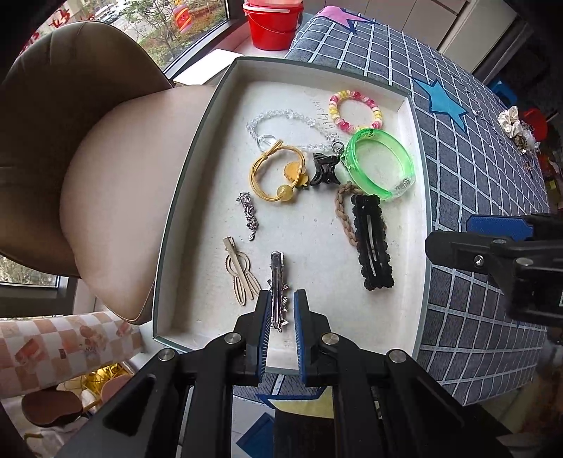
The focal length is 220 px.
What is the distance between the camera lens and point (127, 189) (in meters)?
0.306

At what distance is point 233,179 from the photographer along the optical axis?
184mm

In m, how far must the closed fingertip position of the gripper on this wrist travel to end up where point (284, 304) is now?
0.041

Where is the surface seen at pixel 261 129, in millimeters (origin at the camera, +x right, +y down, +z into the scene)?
(-22, -110, 194)

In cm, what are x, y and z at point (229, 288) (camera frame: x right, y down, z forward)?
(-4.5, 3.8, 17.0)

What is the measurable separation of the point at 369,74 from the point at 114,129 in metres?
0.520

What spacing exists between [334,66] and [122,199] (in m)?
0.404

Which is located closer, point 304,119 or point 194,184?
point 194,184

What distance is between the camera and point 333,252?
17.8cm

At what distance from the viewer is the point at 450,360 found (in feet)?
0.555

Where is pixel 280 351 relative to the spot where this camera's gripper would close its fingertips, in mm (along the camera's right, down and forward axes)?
(-3, 57, 33)

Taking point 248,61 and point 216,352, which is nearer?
point 216,352

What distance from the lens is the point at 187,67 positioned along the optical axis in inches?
26.70

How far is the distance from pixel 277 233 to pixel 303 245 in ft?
0.076

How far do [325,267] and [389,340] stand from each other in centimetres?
9.5

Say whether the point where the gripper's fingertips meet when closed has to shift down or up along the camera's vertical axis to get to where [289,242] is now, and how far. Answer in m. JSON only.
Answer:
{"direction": "up", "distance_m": 0.033}

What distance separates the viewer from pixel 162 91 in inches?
13.88

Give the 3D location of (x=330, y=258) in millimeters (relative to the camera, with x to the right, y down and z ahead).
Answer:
(38, 15, 177)

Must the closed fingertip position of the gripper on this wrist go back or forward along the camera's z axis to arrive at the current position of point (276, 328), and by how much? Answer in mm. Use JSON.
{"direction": "forward", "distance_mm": 33}

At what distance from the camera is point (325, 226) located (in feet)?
0.595

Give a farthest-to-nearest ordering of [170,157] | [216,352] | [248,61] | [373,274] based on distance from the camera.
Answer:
[170,157], [248,61], [373,274], [216,352]

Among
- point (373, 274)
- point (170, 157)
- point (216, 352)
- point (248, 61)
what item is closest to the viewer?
point (216, 352)

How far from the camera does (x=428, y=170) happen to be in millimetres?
205

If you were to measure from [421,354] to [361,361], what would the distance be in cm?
17.4

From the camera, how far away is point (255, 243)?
0.578 ft

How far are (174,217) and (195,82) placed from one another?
0.830 m

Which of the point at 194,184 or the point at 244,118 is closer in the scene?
the point at 194,184
